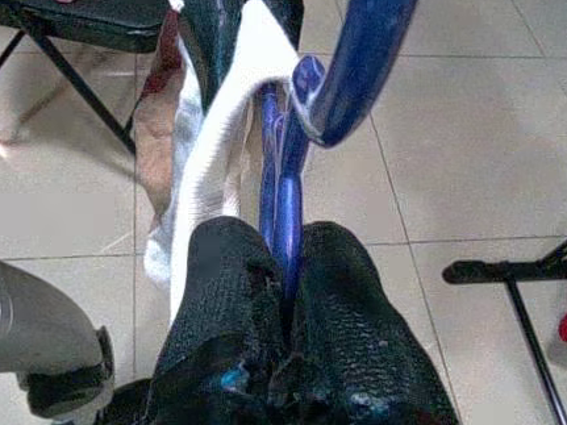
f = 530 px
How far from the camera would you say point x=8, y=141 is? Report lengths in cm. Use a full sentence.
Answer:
The z-distance from the camera to point x=8, y=141 is 105.8 centimeters.
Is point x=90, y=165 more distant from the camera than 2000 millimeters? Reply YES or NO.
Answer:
NO
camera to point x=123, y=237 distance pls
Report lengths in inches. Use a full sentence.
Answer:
In camera coordinates, point x=123, y=237 has a depth of 39.1 inches.
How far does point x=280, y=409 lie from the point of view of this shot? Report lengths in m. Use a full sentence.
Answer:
Relative to the camera, point x=280, y=409 sits at a depth of 0.063 meters.
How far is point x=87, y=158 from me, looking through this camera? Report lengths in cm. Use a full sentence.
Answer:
Measured from the camera, point x=87, y=158 is 106.9 centimeters away.
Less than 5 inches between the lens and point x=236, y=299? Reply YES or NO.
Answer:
YES
